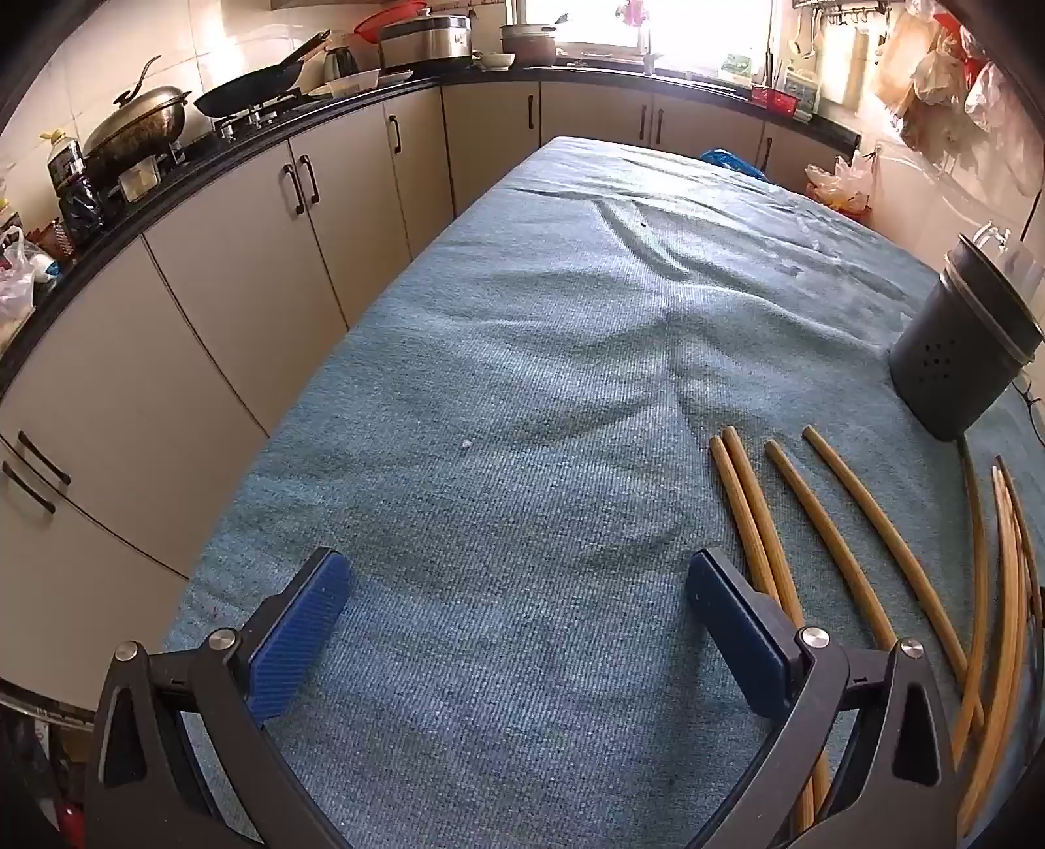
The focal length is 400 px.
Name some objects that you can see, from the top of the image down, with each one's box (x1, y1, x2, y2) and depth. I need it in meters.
1. wooden chopstick: [722, 426, 830, 810], 0.097 m
2. wooden chopstick: [710, 436, 816, 835], 0.101 m

